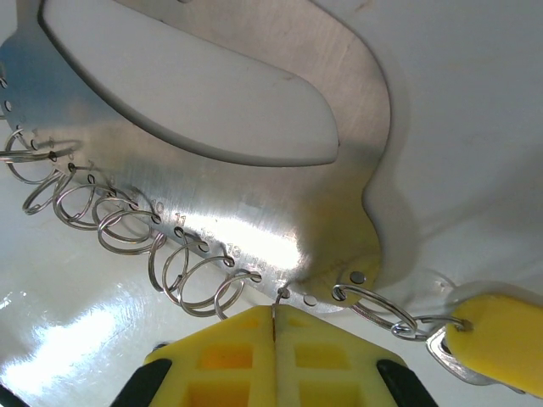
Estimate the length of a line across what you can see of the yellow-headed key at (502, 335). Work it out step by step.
True size ≈ 2.1 cm
Edge pixels: (489, 376), (515, 298)
Apparent size = √((515 - 489)² + (376 - 298)²) = 82 px
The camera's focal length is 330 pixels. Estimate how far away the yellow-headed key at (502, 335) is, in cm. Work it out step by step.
Depth = focal length × true size / apparent size = 330 × 2.1 / 82 = 8.5 cm
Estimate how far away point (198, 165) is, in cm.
10.4
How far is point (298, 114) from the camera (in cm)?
8.4
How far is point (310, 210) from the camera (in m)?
0.09
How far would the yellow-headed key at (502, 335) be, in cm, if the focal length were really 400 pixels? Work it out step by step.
Depth = focal length × true size / apparent size = 400 × 2.1 / 82 = 10.2 cm
